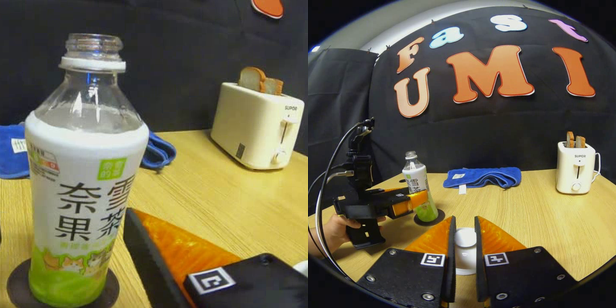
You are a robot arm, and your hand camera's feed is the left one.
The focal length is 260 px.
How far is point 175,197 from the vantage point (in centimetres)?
39.8

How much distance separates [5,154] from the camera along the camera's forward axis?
37.8 cm

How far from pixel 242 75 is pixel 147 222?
578mm

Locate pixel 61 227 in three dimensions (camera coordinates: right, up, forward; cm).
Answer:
(-4.3, -4.3, 11.9)

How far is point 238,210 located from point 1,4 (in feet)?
1.817

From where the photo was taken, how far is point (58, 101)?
0.103 meters

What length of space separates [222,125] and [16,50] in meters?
0.506

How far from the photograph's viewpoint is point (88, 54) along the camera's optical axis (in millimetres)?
100

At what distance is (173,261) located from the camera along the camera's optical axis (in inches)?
4.43

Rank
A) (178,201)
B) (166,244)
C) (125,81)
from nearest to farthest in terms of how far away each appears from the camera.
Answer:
(166,244)
(178,201)
(125,81)

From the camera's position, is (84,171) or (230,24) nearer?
(84,171)

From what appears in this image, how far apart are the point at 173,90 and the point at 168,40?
0.432 feet

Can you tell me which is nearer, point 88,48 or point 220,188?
point 88,48

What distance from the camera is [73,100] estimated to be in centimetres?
10.3

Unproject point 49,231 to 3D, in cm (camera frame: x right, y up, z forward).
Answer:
(-5.0, -4.8, 12.2)

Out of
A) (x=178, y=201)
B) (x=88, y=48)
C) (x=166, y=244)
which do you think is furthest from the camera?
(x=178, y=201)

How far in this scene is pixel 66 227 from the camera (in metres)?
0.118

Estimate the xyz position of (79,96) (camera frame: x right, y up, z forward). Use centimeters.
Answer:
(-3.2, 2.8, 10.4)

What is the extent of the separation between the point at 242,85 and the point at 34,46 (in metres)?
0.496

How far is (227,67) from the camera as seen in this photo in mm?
641

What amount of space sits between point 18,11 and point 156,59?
30.7 cm

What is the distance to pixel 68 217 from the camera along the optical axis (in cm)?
11.5

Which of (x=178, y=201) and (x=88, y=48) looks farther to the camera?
(x=178, y=201)
